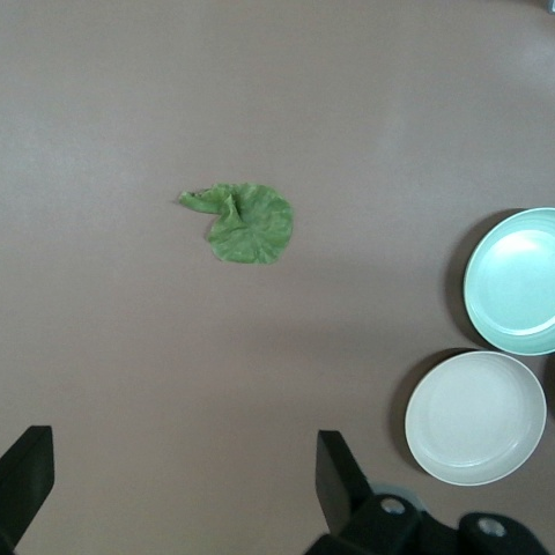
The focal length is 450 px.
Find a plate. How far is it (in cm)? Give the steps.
Location: (476, 413)
Endpoints: (411, 450), (539, 386)
Span in the image = sqrt((539 - 411)^2 + (450 - 386)^2) = 143 px
Physical span: about 19.6 cm
Distance = focal length * physical span / span in the image = 450 * 19.6 / 143 = 61.7 cm
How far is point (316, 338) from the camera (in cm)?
61.5
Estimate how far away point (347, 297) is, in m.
0.608
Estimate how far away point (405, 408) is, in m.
0.635
